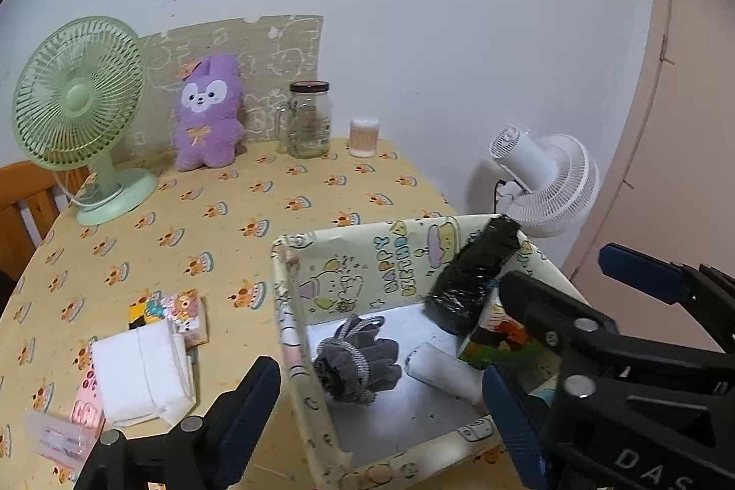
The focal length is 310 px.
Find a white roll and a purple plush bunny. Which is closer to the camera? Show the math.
White roll: at (442, 370), depth ~ 22.3 cm
Purple plush bunny: at (208, 113), depth ~ 43.1 cm
Depths: 22.3 < 43.1
Closer to the camera: white roll
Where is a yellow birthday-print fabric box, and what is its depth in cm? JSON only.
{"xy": [305, 345], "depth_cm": 15.1}
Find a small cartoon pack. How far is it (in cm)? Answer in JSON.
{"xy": [182, 314], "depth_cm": 22.9}
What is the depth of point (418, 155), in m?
0.734
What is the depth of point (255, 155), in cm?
53.9
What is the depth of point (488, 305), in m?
0.205
